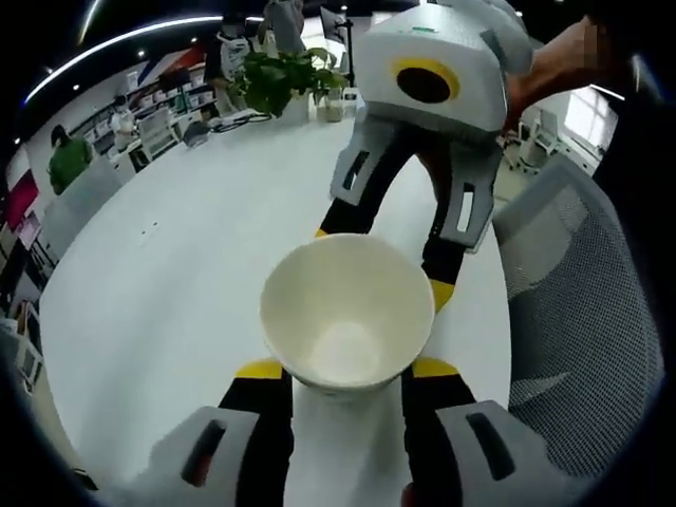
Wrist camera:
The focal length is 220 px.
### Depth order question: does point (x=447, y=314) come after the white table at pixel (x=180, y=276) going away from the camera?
no

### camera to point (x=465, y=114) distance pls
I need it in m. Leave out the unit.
0.077

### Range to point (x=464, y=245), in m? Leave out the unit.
0.113

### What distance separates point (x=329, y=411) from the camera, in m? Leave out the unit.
0.157

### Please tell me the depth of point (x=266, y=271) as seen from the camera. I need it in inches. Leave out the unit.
10.1

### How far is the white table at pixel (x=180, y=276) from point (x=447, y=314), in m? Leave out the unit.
0.343

